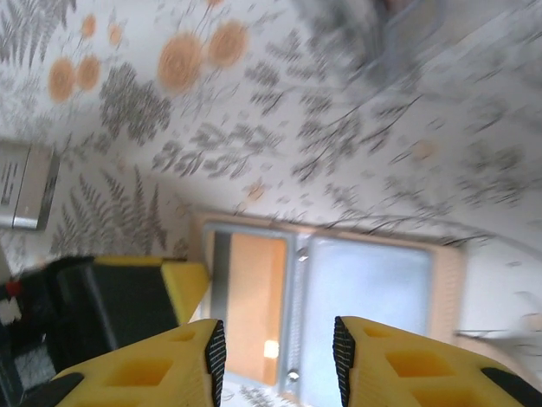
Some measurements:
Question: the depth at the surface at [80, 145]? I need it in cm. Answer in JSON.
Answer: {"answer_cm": 29.8}

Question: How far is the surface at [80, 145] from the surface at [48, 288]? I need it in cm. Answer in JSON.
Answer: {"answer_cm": 18.3}

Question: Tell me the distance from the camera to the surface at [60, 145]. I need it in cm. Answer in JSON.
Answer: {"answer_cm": 31.3}

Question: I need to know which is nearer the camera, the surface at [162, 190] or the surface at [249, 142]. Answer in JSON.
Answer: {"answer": "surface at [249, 142]"}

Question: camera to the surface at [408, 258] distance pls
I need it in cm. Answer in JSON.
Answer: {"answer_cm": 16.6}

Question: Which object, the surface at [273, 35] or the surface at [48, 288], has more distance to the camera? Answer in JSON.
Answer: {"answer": "surface at [273, 35]"}

